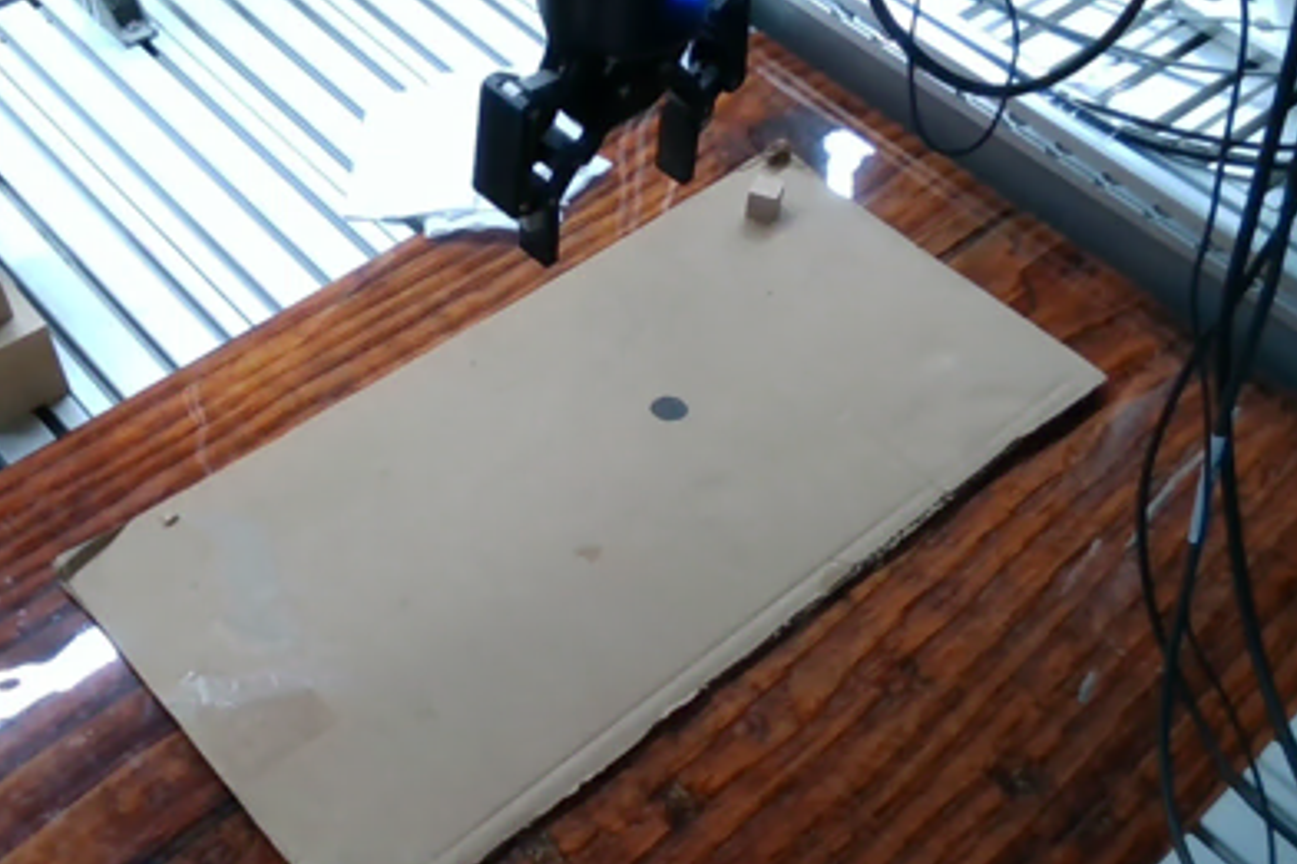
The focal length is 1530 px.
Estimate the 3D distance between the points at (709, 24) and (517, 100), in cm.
11.9
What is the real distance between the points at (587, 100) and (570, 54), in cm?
2.6
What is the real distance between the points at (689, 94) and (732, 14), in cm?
4.0
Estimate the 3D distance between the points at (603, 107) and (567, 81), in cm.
2.3
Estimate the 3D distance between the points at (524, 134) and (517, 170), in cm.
1.8
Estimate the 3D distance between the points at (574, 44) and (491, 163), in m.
0.067
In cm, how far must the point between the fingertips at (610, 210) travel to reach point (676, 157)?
4.4
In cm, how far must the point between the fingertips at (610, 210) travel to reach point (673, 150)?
4.4
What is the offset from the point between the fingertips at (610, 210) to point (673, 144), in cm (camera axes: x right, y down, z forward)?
3.1, -3.3, 0.5
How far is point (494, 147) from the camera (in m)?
0.660
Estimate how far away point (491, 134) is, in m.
0.657
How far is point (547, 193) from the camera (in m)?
0.683
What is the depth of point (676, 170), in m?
0.759
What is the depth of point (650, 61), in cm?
67.5
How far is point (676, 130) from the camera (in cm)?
74.3
